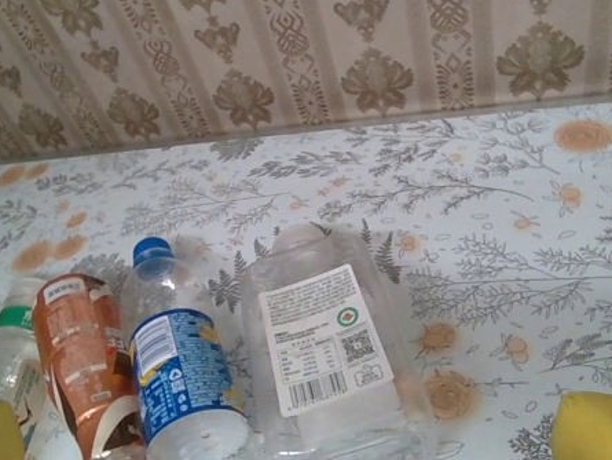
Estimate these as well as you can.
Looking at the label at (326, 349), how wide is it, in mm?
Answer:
roughly 58 millimetres
